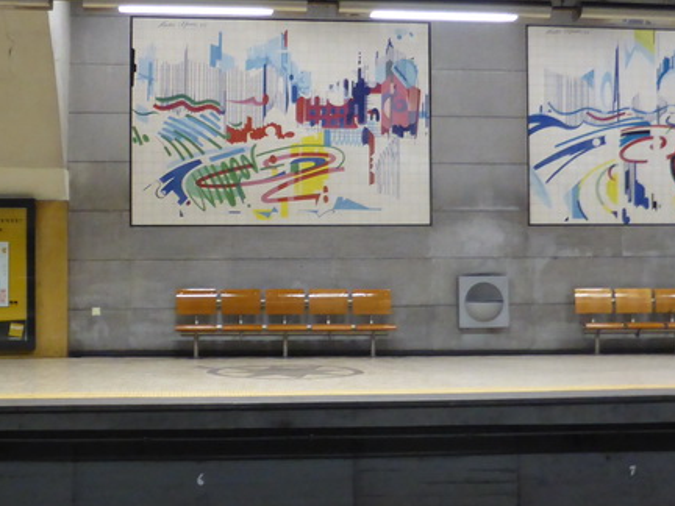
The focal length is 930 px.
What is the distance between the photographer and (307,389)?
23.6ft

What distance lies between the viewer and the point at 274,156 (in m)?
10.0

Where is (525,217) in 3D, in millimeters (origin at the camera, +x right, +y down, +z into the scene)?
(2087, -394, 10256)

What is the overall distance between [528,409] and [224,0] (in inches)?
152

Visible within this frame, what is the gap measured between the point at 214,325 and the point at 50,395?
296 cm

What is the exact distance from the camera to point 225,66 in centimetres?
999

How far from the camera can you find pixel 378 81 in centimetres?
1013

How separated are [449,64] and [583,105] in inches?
62.7

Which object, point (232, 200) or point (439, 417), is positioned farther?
point (232, 200)

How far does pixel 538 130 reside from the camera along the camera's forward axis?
10280 millimetres

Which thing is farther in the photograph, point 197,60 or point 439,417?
point 197,60

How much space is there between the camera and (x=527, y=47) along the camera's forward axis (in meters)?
10.3

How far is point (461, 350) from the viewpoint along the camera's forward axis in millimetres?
10134

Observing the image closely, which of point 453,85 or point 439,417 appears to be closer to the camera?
point 439,417

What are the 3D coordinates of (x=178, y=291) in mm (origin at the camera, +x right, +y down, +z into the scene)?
(-1647, 392, 9823)

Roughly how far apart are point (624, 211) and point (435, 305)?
239 cm

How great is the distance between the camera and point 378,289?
1000 centimetres

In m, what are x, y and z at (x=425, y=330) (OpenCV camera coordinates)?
(0.96, 0.83, 10.15)

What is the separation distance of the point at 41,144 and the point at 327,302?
333 cm

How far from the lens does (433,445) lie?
23.1 feet

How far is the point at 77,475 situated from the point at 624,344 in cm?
609
